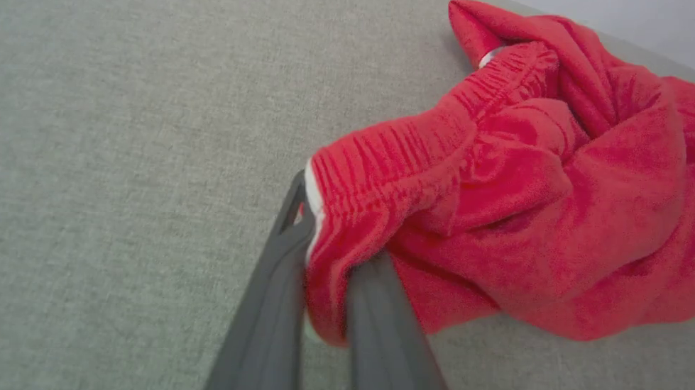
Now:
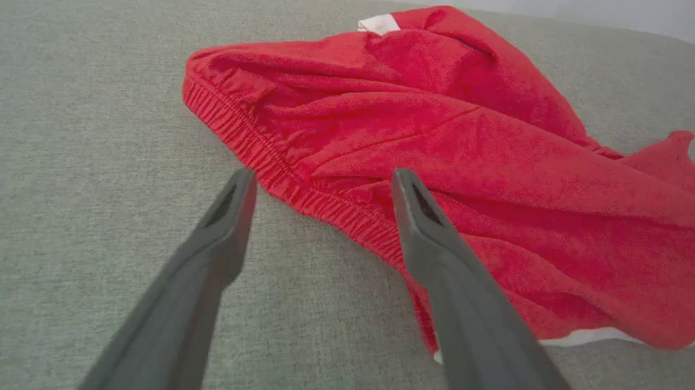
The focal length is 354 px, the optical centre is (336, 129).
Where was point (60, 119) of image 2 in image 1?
[207, 6]
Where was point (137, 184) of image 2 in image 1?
[272, 74]
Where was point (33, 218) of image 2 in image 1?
[179, 77]
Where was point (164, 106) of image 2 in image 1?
[298, 19]
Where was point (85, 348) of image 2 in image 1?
[216, 194]
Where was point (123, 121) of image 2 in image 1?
[262, 22]
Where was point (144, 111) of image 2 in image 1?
[280, 19]
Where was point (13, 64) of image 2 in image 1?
out of view
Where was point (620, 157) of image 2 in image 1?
out of view
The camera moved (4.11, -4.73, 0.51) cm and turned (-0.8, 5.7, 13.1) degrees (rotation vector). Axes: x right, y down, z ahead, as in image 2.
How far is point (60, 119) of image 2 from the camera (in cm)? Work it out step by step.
In image 1: (207, 6)
Lens distortion: small
Corrected for the turn = (207, 6) rotated by (0.8, -5.7, -13.1) degrees = (138, 33)
Disparity in y = 33 − 119 = -86 px
Pixels from centre = 33 − 129 = -96 px
Depth = (focal length × move down − pixels from centre × move ahead) ÷ disparity = (354 × (-4.73) − (-96) × 0.51) ÷ (-86) = (-1674.42 − (-48.96)) ÷ (-86) = -1625.46 ÷ (-86) = 18.9 cm
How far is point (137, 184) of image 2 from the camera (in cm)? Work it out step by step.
In image 1: (272, 74)
Lens distortion: small
Corrected for the turn = (272, 74) rotated by (0.8, -5.7, -13.1) degrees = (223, 88)
Disparity in y = 88 − 184 = -96 px
Pixels from centre = 88 − 129 = -41 px
Depth = (focal length × move down − pixels from centre × move ahead) ÷ disparity = (354 × (-4.73) − (-41) × 0.51) ÷ (-96) = (-1674.42 − (-20.91)) ÷ (-96) = -1653.51 ÷ (-96) = 17.2 cm
